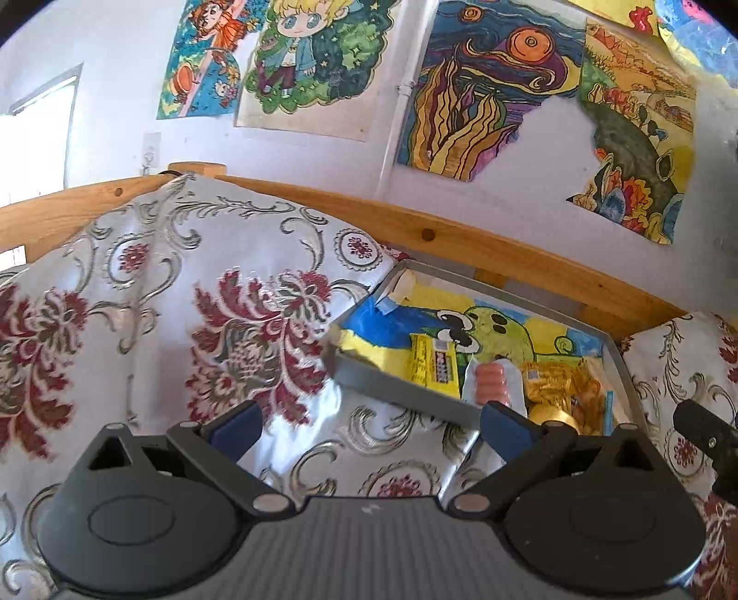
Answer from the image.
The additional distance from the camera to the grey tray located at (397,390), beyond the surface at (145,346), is 74 millimeters.
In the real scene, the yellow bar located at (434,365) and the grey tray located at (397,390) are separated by 61 millimeters, point to point.
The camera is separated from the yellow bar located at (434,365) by 345 millimeters.
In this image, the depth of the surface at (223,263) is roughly 324 millimeters.
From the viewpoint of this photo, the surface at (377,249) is 449 millimeters away.
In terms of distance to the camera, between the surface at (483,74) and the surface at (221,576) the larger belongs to the surface at (483,74).
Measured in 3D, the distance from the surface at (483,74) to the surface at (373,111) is 192 millimeters.
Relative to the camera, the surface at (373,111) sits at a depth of 479 millimeters.
